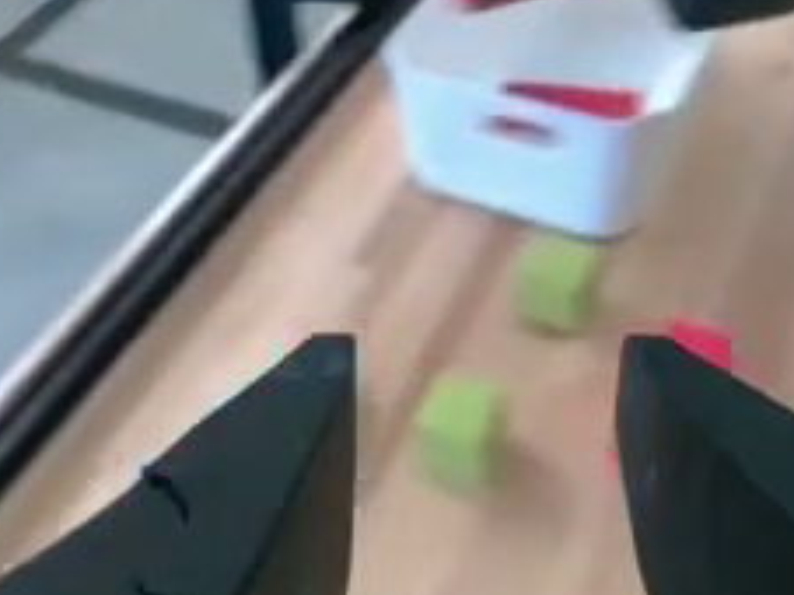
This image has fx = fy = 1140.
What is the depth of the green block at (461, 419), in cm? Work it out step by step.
Real size ≈ 4.2 cm
Edge pixels: (461, 379), (461, 484)
Size in the image = 484 - 379 = 105 px
Distance = focal length * real size / size in the image = 1140 * 4.2 / 105 = 45.6 cm
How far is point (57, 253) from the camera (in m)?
1.836
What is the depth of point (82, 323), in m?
0.513
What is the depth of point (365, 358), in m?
0.505
